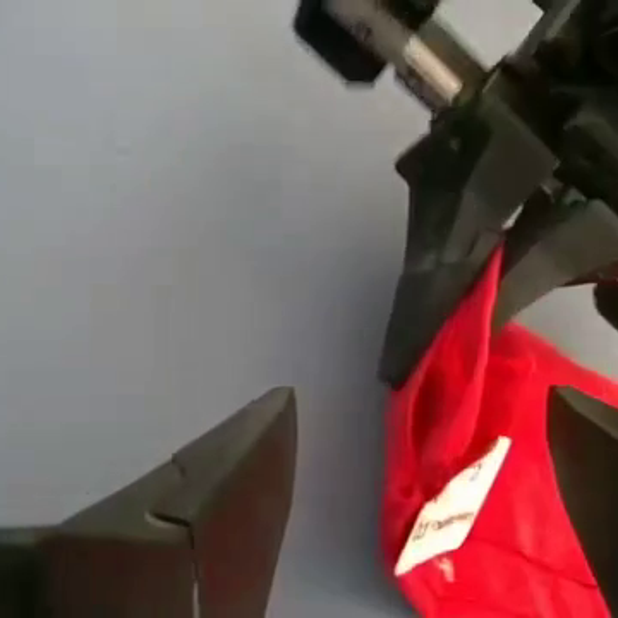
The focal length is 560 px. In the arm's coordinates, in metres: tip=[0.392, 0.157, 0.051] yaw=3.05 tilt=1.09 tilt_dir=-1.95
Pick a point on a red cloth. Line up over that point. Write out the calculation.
Red cloth: at (464, 375)
Spot straight below the gripper: (299, 495)
Error right in the picture ~ 0.021 m
Error up in the picture ~ 0.019 m
Picture right, in the arm's axes = (cos(yaw), sin(yaw)) = (cos(3.05), sin(3.05)) = (-0.996, 0.091)
Picture up, in the arm's axes = (-sin(yaw), cos(yaw)) = (-0.091, -0.996)
Move = error right * picture right + error up * picture up = 0.021 * (-0.996, 0.091) + 0.019 * (-0.091, -0.996) = (-0.023, -0.017) m
Target = tip + move = (0.392, 0.157) + (-0.023, -0.017) = (0.369, 0.140) m
Length of the move = sqrt((-0.023)**2 + (-0.017)**2) = 0.029 m
Lined up to begin with (within 0.02 m)? 0.029 >= 0.02, so no
